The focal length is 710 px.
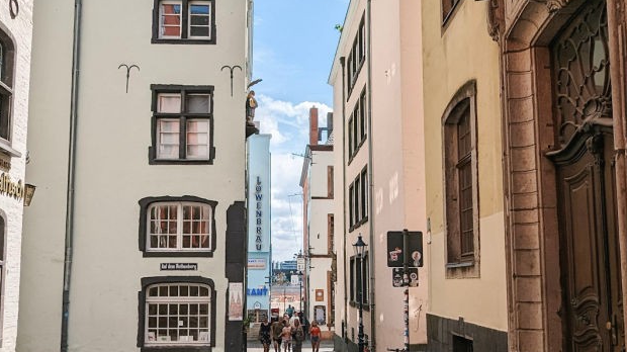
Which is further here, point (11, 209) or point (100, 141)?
point (100, 141)

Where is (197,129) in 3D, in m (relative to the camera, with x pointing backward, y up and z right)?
(-17.92, 1.15, -2.94)

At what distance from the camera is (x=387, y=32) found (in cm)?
2064

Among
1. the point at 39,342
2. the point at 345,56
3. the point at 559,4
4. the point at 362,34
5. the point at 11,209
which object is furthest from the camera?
the point at 345,56

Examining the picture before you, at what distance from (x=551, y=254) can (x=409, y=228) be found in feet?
34.2

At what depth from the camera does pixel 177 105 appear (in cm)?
1807

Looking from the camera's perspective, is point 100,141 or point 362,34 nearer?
point 100,141

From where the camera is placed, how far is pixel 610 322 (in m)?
6.04

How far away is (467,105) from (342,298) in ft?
67.2

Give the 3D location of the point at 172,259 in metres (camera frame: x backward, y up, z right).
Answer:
(-17.08, -2.04, -3.45)

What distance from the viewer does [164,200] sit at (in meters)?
17.4

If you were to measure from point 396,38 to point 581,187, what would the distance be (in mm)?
12999

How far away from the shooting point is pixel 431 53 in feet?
36.9

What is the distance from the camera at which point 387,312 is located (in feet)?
64.3

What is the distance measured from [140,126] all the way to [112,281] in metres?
3.92

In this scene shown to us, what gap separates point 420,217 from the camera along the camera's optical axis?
17925 millimetres

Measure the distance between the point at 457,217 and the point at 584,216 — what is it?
3127mm

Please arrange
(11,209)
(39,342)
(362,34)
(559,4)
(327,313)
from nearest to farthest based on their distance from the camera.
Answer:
(559,4)
(11,209)
(39,342)
(362,34)
(327,313)

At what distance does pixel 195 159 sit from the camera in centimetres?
1758

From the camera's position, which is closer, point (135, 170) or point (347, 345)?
point (135, 170)

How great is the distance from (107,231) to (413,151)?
7.99m

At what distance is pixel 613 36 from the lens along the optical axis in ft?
17.9

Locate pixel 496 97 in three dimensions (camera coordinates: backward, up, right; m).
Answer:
(-8.14, 0.88, 2.05)
